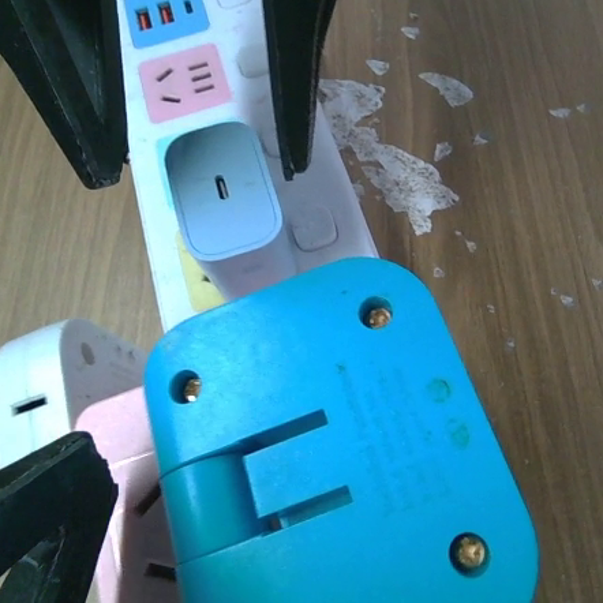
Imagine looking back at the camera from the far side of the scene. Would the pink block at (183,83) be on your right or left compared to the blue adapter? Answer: right
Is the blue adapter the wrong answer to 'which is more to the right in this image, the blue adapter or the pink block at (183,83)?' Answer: no
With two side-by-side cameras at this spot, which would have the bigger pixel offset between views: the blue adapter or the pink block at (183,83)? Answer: the blue adapter
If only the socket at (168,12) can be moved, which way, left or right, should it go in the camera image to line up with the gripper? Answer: right
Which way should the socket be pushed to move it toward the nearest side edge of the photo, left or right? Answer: left
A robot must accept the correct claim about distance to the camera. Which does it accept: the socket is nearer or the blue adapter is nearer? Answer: the blue adapter is nearer
